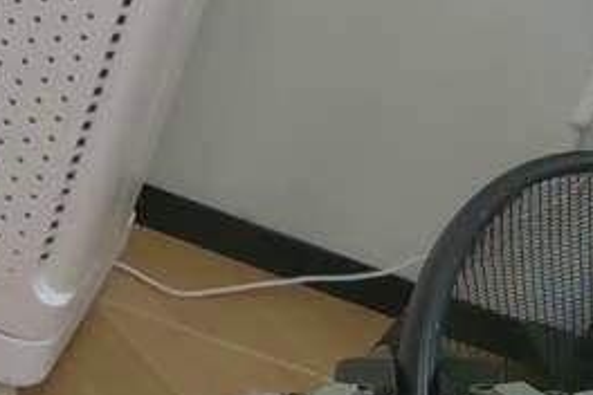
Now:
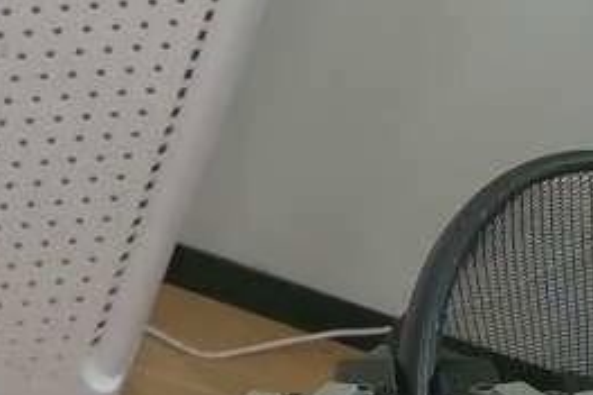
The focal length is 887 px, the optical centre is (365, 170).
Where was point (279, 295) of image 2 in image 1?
[255, 241]
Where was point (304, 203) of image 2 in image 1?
[280, 151]
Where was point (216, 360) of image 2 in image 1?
[188, 298]
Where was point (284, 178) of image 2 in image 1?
[260, 127]
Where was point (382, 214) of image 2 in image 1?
[357, 164]
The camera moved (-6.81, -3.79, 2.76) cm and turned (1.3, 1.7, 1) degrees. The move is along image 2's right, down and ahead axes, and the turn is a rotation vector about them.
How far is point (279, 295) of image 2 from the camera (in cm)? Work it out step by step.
Same point in image 1: (255, 241)
Lens distortion: small
With the camera's turn undone = (255, 241) rotated by (-1.3, -1.7, -1) degrees = (229, 264)
Disparity in x = 229 − 279 = -50 px
Pixels from centre = 229 − 365 = -136 px
Depth = (focal length × move right − pixels from centre × move ahead) / disparity = (887 × (-6.81) − (-136) × 2.76) / (-50) = (-6040.47 − (-375.36)) / (-50) = -5665.11 / (-50) = 113.3 cm
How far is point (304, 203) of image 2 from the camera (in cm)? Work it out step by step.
Same point in image 1: (280, 151)
Lens distortion: small
With the camera's turn undone = (280, 151) rotated by (-1.3, -1.7, -1) degrees = (253, 173)
Disparity in x = 253 − 304 = -51 px
Pixels from centre = 253 − 365 = -112 px
Depth = (focal length × move right − pixels from centre × move ahead) / disparity = (887 × (-6.81) − (-112) × 2.76) / (-51) = (-6040.47 − (-309.12)) / (-51) = -5731.35 / (-51) = 112.4 cm
